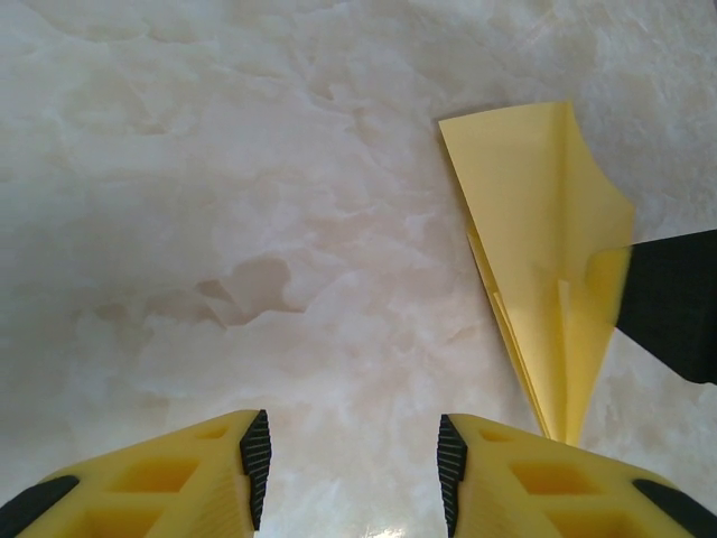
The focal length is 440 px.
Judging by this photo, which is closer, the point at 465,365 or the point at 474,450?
the point at 474,450

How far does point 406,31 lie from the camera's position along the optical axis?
26.1cm

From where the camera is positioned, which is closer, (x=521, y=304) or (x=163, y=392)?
(x=163, y=392)

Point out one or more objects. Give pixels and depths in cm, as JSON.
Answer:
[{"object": "plane", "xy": [549, 258], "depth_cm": 26.0}]

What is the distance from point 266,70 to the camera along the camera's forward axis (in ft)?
0.692

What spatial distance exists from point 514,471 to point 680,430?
1.057ft

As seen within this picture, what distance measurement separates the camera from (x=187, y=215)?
179mm

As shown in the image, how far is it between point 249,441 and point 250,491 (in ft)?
0.035

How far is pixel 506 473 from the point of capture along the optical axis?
6.6cm

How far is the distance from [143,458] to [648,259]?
188mm

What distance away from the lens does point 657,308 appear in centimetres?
17.3

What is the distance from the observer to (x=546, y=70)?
1.052 feet

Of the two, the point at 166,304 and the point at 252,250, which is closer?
the point at 166,304

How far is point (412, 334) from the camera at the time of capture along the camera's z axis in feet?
0.716

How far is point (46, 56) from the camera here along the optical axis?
6.58 inches

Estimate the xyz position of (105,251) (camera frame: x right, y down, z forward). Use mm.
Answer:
(-91, -8, 163)

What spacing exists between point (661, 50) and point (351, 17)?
35.1cm

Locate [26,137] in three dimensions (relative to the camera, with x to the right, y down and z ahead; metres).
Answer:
(-0.118, -0.049, 0.158)
